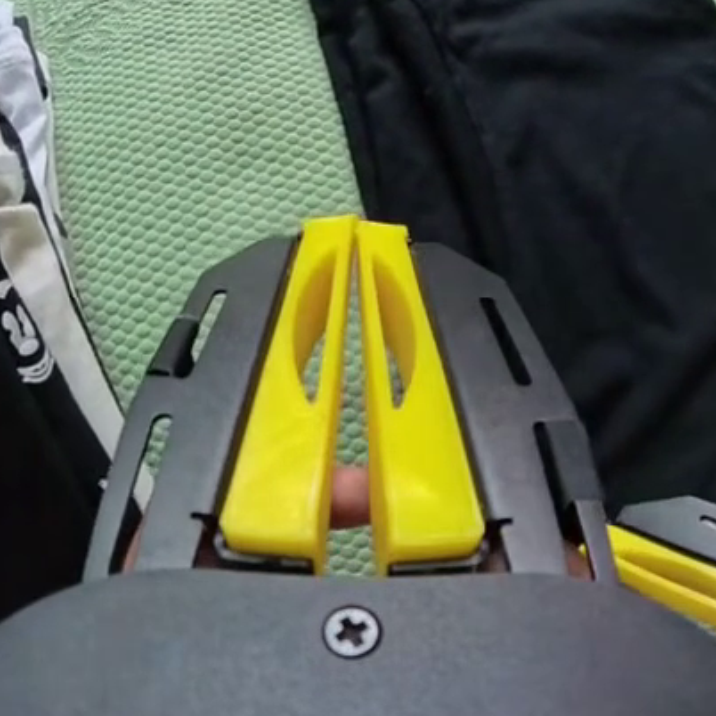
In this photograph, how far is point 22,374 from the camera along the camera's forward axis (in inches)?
5.19

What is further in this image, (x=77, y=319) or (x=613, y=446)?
(x=613, y=446)

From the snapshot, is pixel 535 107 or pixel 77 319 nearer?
pixel 77 319

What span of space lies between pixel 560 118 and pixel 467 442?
0.729 feet

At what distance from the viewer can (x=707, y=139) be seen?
0.23m

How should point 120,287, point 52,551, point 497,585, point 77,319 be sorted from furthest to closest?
point 120,287 > point 77,319 > point 52,551 > point 497,585

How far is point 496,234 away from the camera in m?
0.22

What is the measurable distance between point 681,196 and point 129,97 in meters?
0.31

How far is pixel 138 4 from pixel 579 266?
0.30 meters

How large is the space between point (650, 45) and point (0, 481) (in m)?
0.38

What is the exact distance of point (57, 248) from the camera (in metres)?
0.17

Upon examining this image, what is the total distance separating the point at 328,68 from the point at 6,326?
7.94 inches

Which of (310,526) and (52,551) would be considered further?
(52,551)

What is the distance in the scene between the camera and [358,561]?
0.22 metres

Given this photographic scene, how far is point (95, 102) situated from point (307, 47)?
123 mm

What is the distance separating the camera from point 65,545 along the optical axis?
0.13m

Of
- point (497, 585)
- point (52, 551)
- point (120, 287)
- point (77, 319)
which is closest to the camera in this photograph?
point (497, 585)

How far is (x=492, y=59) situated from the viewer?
229 millimetres

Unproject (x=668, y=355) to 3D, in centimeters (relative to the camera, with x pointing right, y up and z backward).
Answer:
(15.2, -0.5, -22.0)

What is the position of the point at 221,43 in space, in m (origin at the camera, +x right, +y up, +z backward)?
(-0.077, 0.170, -0.233)

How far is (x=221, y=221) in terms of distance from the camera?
0.22 meters

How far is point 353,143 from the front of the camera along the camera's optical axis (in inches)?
8.99

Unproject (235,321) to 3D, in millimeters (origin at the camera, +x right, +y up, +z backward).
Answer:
(-23, 6, -92)
